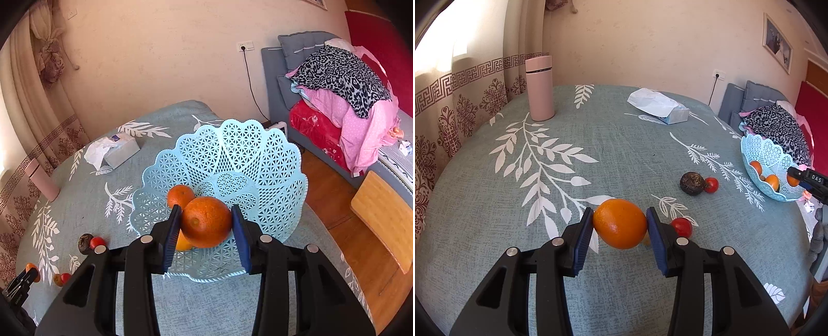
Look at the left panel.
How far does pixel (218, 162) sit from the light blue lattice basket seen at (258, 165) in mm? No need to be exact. 67 millimetres
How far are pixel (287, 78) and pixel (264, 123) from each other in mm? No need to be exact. 593 millimetres
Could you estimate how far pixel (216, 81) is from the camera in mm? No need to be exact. 1203 millimetres
